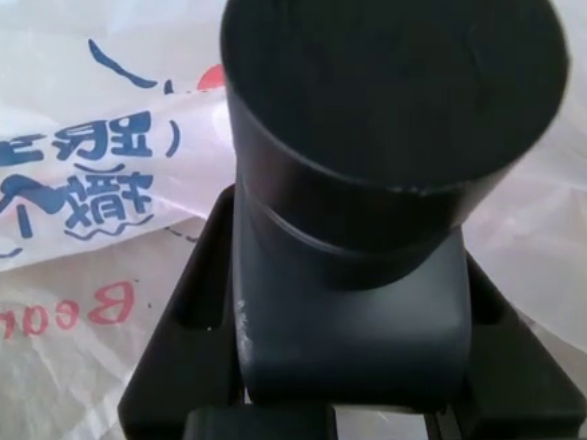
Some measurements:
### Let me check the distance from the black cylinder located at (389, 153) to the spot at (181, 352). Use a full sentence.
The estimated distance from the spot at (181, 352) to the black cylinder located at (389, 153) is 5.4 centimetres.

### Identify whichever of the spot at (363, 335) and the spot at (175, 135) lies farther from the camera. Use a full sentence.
Measured from the camera, the farther of the spot at (363, 335) and the spot at (175, 135) is the spot at (175, 135).

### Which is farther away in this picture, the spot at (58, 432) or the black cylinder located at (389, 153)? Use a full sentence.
Seen from the camera, of the spot at (58, 432) and the black cylinder located at (389, 153) the further one is the spot at (58, 432).

